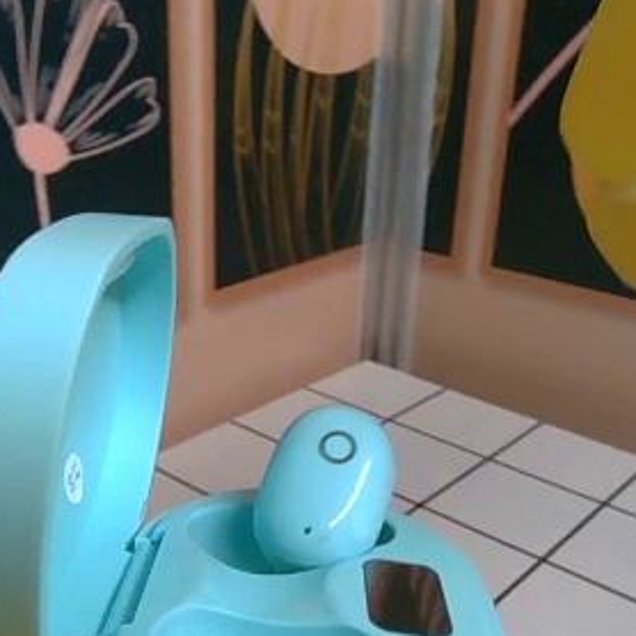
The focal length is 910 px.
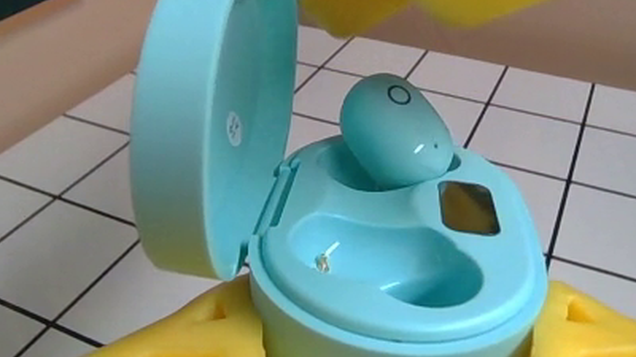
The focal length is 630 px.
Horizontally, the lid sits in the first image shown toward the left.
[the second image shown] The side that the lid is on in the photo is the left.
